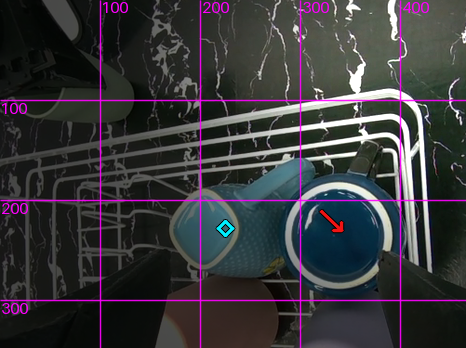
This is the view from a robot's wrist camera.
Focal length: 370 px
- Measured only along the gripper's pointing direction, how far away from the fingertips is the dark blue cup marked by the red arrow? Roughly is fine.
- 6 centimeters
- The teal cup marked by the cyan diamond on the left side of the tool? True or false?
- True
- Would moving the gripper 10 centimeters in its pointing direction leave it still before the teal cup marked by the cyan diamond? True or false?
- False
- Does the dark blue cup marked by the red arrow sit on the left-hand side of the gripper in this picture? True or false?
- False
